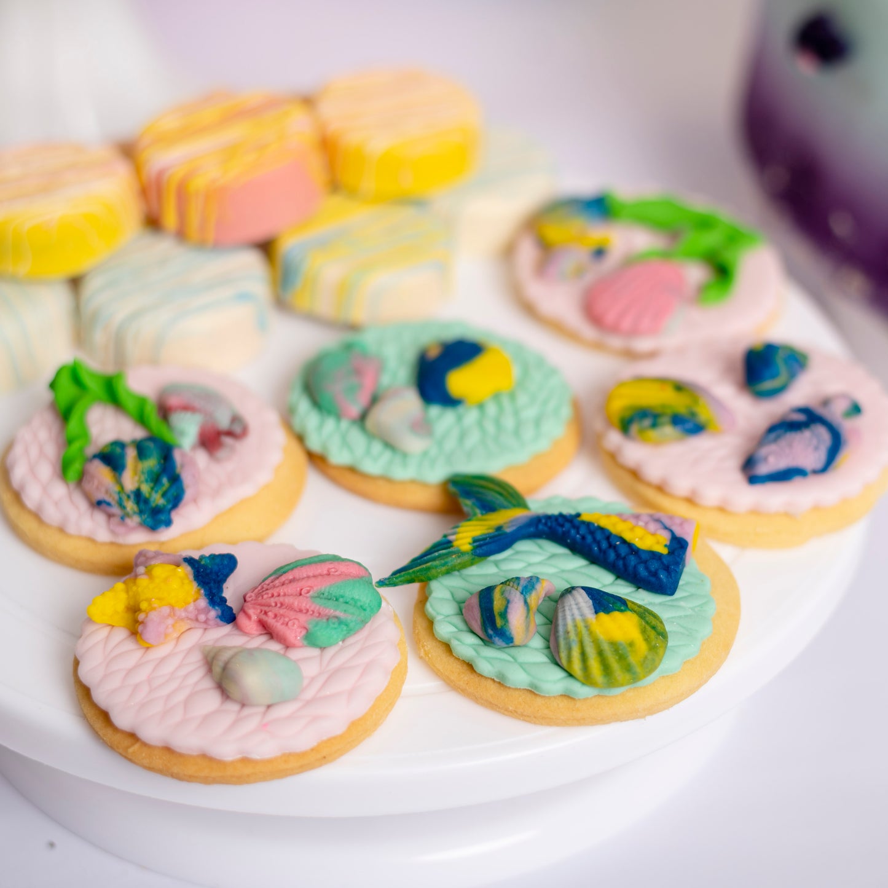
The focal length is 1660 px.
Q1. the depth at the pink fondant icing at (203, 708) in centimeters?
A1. Approximately 33.6 centimeters.

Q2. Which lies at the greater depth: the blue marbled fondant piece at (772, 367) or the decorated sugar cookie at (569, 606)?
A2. The blue marbled fondant piece, by depth.

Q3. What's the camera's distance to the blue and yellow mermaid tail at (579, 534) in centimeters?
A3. About 36.7 centimeters from the camera.

